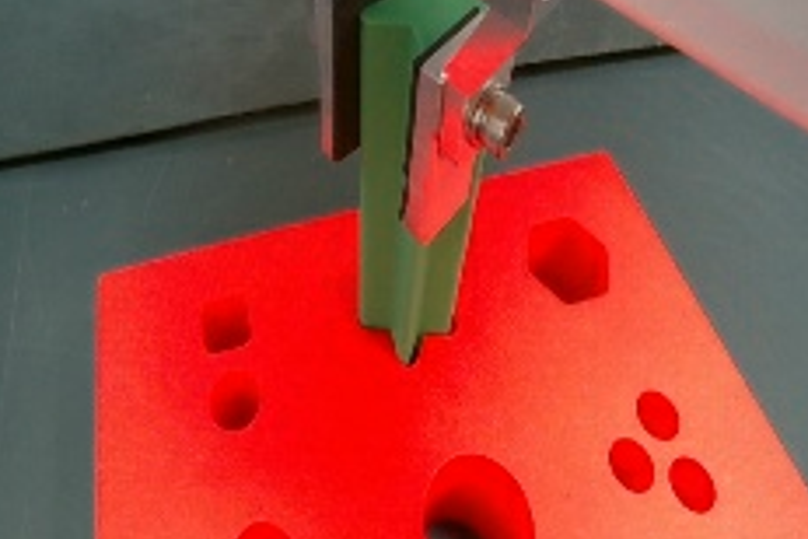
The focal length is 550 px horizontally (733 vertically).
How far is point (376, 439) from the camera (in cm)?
19.0
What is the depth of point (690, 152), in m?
0.341
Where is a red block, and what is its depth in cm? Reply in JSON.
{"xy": [648, 533], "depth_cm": 17.6}
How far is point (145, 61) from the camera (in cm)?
32.0
